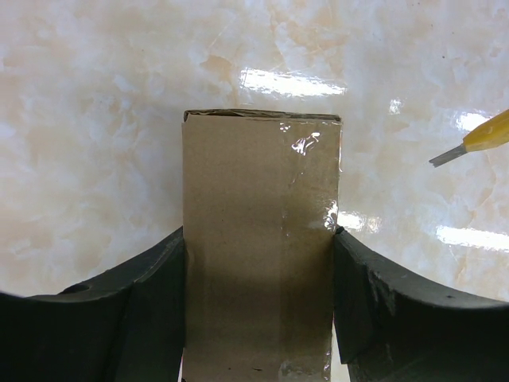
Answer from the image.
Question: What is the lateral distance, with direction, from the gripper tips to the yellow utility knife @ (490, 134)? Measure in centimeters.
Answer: Roughly 8.9 cm right.

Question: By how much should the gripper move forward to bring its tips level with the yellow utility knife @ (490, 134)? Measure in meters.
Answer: Roughly 0.013 m.

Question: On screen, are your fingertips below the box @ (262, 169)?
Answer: Yes.

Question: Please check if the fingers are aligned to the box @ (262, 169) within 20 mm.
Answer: no

